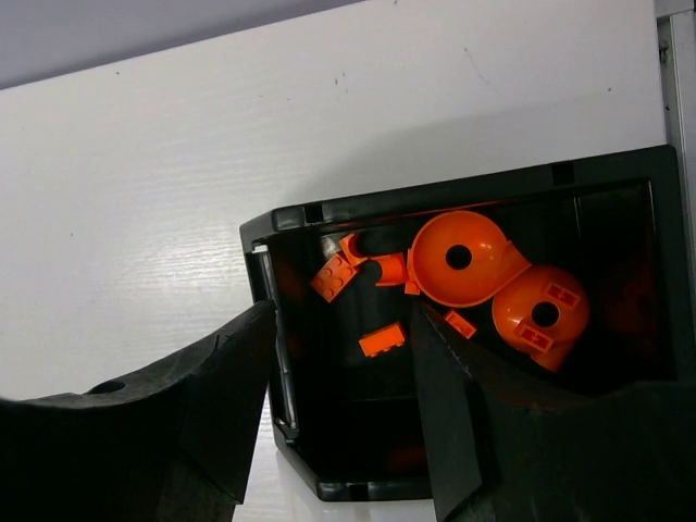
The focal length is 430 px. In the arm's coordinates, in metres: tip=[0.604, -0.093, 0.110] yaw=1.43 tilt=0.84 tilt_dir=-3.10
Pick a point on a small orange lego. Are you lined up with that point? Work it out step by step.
Small orange lego: at (349, 241)
Where the gripper would land if it went straight down: (379, 284)
Error right in the image ~ -0.014 m
Error up in the image ~ 0.022 m
Image right, in the arm's axes = (cos(yaw), sin(yaw)) = (cos(1.43), sin(1.43)) = (0.140, 0.990)
Image up, in the arm's axes = (-sin(yaw), cos(yaw)) = (-0.990, 0.140)
Move = error right * image right + error up * image up = -0.014 * (0.140, 0.990) + 0.022 * (-0.990, 0.140) = (-0.024, -0.011) m
Target = tip + move = (0.604, -0.093) + (-0.024, -0.011) = (0.580, -0.104) m
Length of the move = sqrt((-0.024)**2 + (-0.011)**2) = 0.026 m
Lined up (within 0.02 m)? 0.026 >= 0.02, so no
